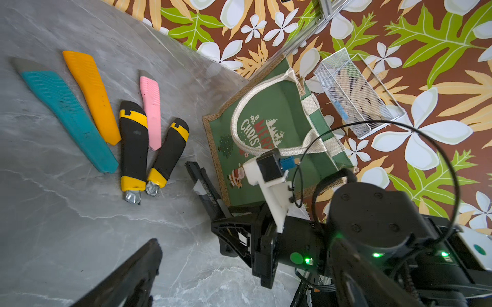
Suppose the right side of the image were blacked out. Would the yellow-and-black cutter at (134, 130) be hidden?
No
To retreat from the yellow-and-black cutter, should a gripper at the image's centre head right or left in the picture?
Right
